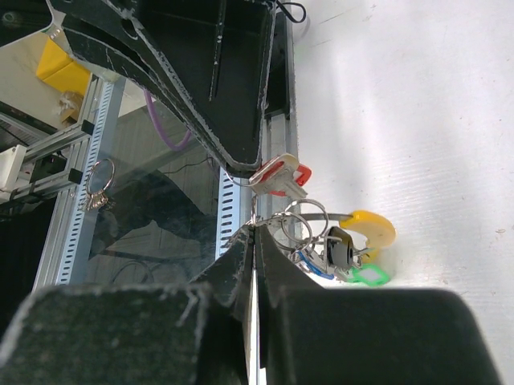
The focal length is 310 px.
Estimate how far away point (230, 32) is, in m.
0.15
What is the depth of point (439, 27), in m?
0.37
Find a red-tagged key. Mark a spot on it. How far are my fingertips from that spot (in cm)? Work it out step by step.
Where the fingertips would meet: at (255, 231), depth ≈ 14.9 cm
Red-tagged key: at (279, 176), depth ≈ 13.9 cm
Forward = object depth − fingertip depth = 13.9 − 14.9 = -1.0 cm
Right of the fingertips ≈ 1.1 cm
Down from the fingertips ≈ -2.6 cm
Distance = √(forward² + right² + down²) = √((-1.0)² + 1.1² + (-2.6)²) = 3.0 cm
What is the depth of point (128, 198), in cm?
56.8
